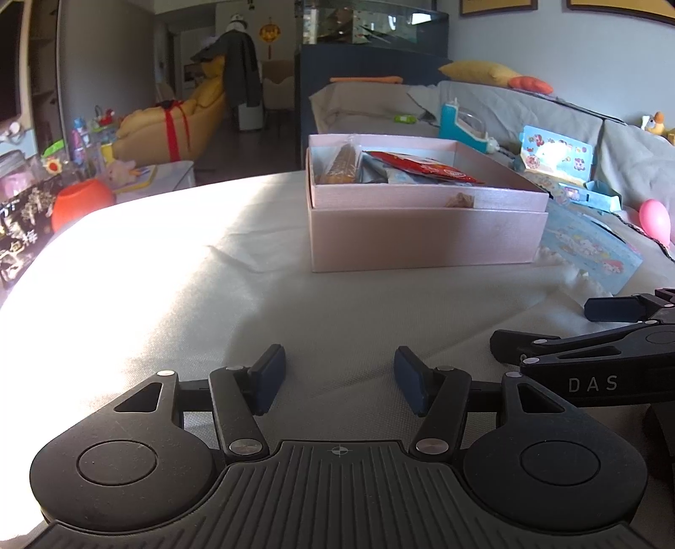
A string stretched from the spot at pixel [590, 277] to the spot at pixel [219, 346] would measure 31.3 centimeters.
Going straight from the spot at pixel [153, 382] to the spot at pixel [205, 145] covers 192.6 centimeters.
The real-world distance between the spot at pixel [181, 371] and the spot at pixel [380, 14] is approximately 246.3 centimeters.
